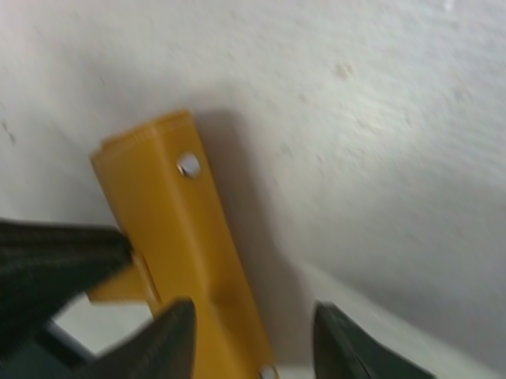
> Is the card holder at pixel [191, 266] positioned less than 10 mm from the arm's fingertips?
no
